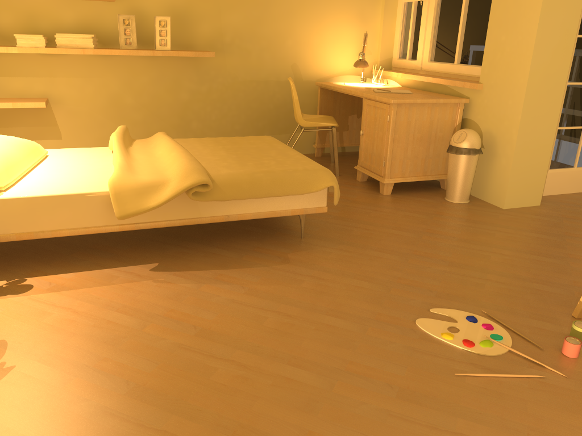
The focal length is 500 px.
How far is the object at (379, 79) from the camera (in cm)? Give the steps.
Endpoints: (371, 82), (389, 82)
True span ~ 17.3 cm
Span in the image = 389 - 371 = 18 px
Distance from the camera = focal length * true span / span in the image = 500 * 17.3 / 18 = 480.6 cm
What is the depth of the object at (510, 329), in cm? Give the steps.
Endpoints: (482, 311), (542, 349)
True span ~ 29.8 cm
Span in the image = sqrt((542 - 482)**2 + (349 - 311)**2) = 71 px
Distance from the camera = focal length * true span / span in the image = 500 * 29.8 / 71 = 209.9 cm
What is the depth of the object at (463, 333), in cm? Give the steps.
Endpoints: (416, 320), (507, 350)
True span ~ 39.6 cm
Span in the image = sqrt((507 - 416)**2 + (350 - 320)**2) = 96 px
Distance from the camera = focal length * true span / span in the image = 500 * 39.6 / 96 = 206.2 cm
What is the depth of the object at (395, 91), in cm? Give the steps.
Endpoints: (373, 90), (411, 92)
True span ~ 31.4 cm
Span in the image = sqrt((411 - 373)**2 + (92 - 90)**2) = 38 px
Distance from the camera = focal length * true span / span in the image = 500 * 31.4 / 38 = 413.2 cm
